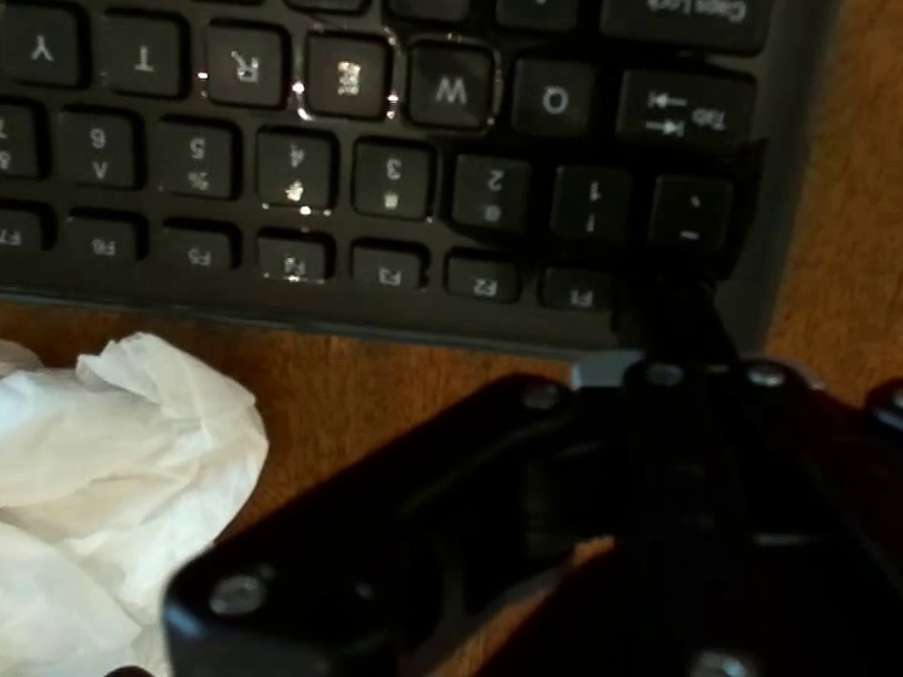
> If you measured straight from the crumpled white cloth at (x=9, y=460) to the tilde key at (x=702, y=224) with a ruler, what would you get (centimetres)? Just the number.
16.3
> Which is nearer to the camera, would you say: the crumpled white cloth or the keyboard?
keyboard
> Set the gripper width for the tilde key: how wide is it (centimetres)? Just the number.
1.4
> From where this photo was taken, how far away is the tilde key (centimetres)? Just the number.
16.8
